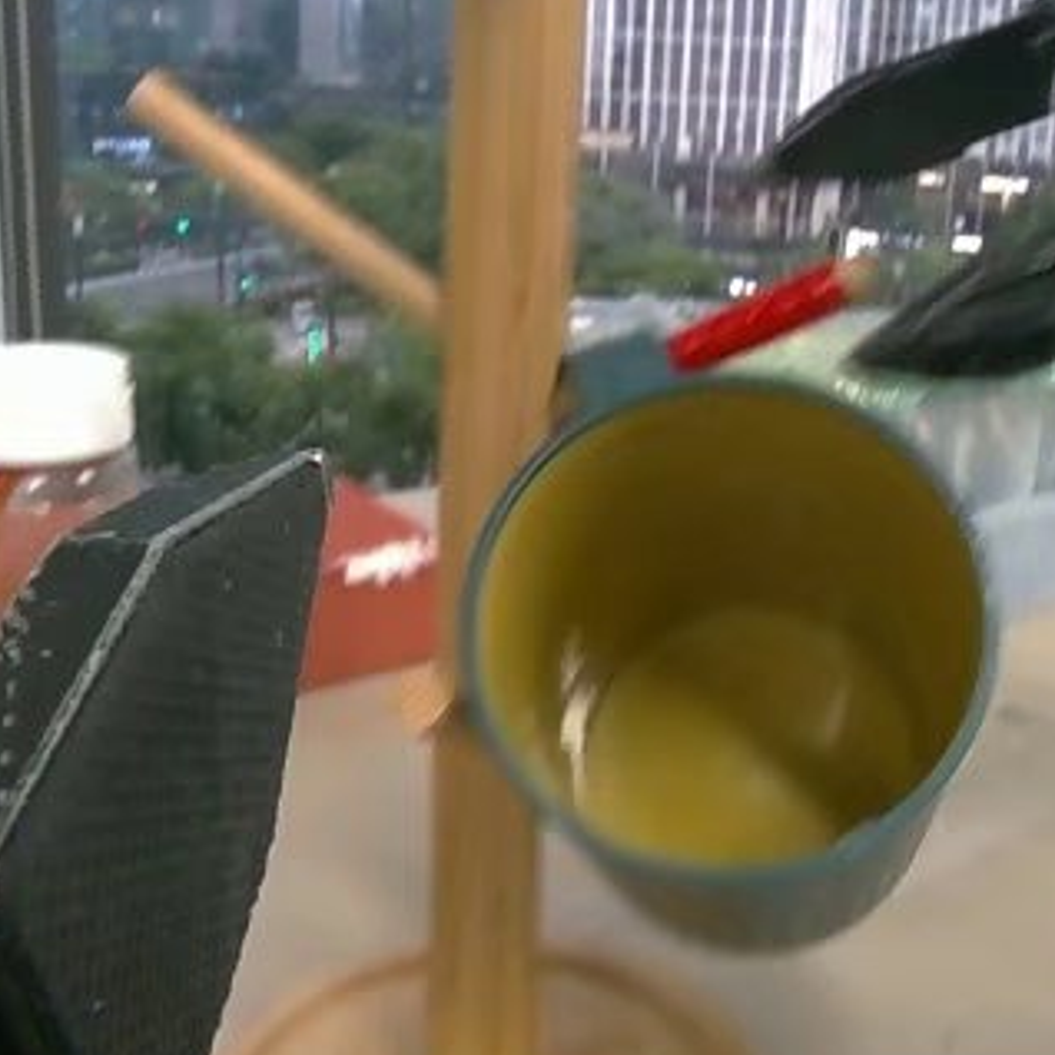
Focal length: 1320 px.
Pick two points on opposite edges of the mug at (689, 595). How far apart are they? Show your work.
Physical size ≈ 8.0 cm
Edges: (535, 455), (931, 817)
Size in pixels = √((931 - 535)² + (817 - 455)²) = 537 px
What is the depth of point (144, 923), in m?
0.068
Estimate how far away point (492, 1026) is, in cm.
26.0
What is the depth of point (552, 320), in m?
0.233
